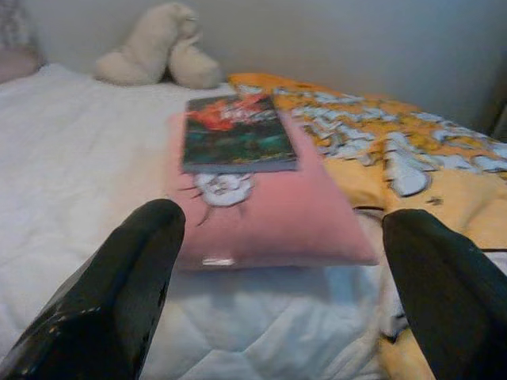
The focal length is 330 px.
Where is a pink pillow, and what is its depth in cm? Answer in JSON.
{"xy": [282, 218], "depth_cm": 35.1}
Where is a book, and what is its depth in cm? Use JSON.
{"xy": [234, 134], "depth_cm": 43.8}
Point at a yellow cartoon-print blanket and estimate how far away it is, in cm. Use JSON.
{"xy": [393, 154], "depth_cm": 58.4}
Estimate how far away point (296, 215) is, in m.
0.355
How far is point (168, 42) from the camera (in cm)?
119.6
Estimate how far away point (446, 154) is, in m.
0.830
